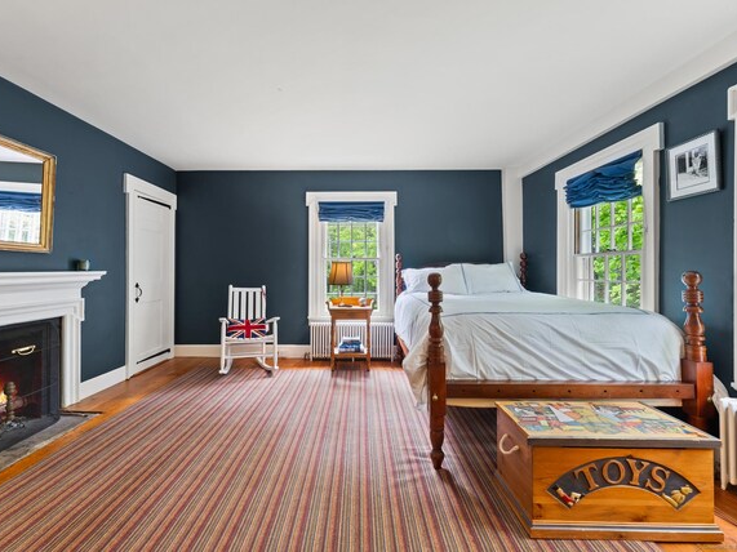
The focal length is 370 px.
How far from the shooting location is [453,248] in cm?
486

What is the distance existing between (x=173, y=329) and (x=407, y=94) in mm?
3952

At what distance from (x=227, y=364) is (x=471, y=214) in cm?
353

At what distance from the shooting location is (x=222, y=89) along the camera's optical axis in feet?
8.65

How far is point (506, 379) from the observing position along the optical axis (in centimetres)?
214

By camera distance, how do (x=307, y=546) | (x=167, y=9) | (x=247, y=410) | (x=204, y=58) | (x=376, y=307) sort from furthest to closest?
(x=376, y=307) > (x=247, y=410) > (x=204, y=58) > (x=167, y=9) > (x=307, y=546)

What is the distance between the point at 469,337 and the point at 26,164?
3.28 m

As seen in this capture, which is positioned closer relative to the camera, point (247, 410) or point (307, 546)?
point (307, 546)

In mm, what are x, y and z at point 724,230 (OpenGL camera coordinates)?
(2089, 269, -2266)

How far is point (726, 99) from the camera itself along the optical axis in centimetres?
226

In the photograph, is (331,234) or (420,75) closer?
(420,75)

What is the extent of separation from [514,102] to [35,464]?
13.3 feet

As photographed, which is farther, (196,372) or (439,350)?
(196,372)

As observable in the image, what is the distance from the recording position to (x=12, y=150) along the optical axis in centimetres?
243

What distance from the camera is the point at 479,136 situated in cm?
368

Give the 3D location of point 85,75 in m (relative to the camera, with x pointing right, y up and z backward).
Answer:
(-1.95, 1.38, -2.45)

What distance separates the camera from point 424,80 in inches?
101

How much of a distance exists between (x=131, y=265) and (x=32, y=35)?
2268 millimetres

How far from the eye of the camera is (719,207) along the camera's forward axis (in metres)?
2.30

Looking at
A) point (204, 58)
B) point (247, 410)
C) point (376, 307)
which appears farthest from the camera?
point (376, 307)

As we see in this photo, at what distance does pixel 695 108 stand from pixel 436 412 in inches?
100

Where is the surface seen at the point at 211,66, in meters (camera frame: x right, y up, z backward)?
(-1.02, 1.36, -2.34)

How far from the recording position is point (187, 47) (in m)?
2.13
